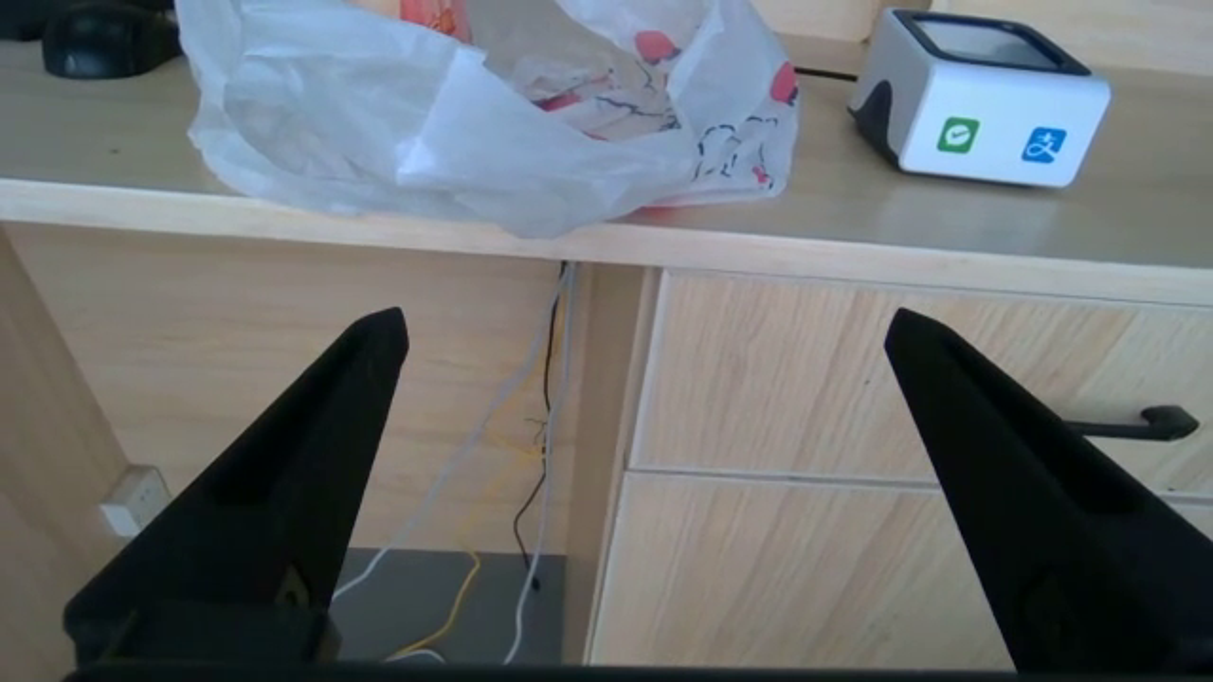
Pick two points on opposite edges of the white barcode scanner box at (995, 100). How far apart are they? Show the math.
True size ≈ 13.3 cm
Endpoints: (857, 85), (1104, 112)
Size in the image = √((1104 - 857)² + (112 - 85)²) = 248 px
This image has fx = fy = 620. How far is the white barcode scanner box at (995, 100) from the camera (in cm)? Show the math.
Depth = focal length × true size / size in the image = 620 × 13.3 / 248 = 33.2 cm
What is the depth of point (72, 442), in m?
0.911
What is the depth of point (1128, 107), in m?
0.502
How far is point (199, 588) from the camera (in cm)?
6.7
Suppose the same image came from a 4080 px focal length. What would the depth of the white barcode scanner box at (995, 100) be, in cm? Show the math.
Depth = focal length × true size / size in the image = 4080 × 13.3 / 248 = 218.8 cm
